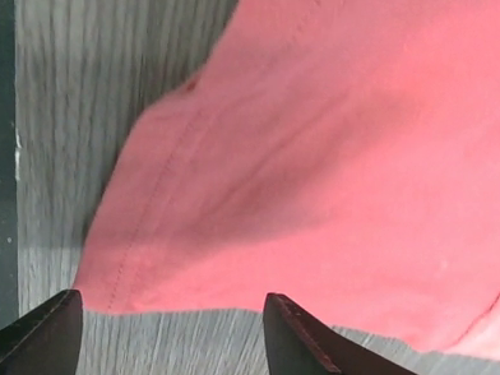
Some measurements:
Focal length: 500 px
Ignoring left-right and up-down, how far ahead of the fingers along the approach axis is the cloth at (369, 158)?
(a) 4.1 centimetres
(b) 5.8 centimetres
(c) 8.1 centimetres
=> (a) 4.1 centimetres
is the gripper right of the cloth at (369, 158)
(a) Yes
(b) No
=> (b) No
